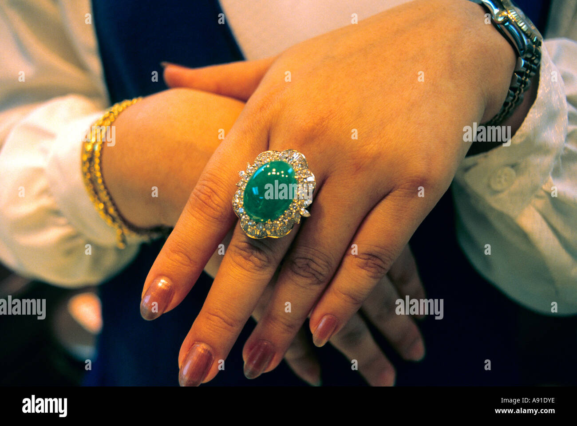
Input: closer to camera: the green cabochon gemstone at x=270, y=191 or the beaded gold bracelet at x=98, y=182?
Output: green cabochon gemstone
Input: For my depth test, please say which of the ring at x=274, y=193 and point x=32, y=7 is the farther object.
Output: point x=32, y=7
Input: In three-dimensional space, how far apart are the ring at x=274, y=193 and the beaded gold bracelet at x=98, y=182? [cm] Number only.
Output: 8.8
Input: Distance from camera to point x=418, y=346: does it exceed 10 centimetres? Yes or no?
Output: yes
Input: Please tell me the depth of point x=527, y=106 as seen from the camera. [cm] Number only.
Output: 18.0
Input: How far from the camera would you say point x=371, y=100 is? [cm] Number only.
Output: 15.6
